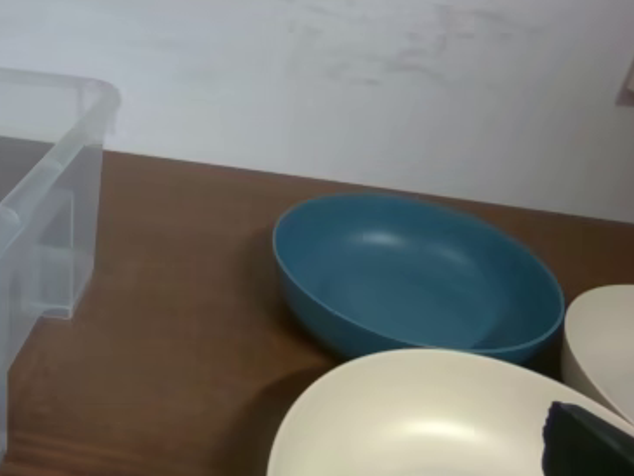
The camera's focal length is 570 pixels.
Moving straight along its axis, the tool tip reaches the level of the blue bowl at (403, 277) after 12.3 in.
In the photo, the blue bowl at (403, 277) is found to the right of the gripper.
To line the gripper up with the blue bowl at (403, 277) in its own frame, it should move 4.7 in right and 5.6 in down.
